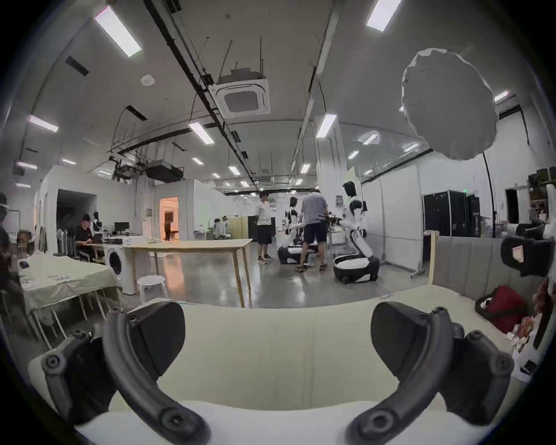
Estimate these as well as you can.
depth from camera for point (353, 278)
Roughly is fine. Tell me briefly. 2.2 m or so.
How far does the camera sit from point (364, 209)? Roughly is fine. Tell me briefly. Around 2.3 m.
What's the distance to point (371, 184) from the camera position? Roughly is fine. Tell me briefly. Point (371, 184) sits about 3.3 m away.
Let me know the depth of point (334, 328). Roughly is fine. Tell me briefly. I'd estimate 0.6 m.
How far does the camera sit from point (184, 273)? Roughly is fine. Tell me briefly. Point (184, 273) sits about 3.2 m away.
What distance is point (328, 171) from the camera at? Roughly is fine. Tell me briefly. 5.7 m, roughly.
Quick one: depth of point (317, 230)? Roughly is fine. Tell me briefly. Approximately 3.2 m.
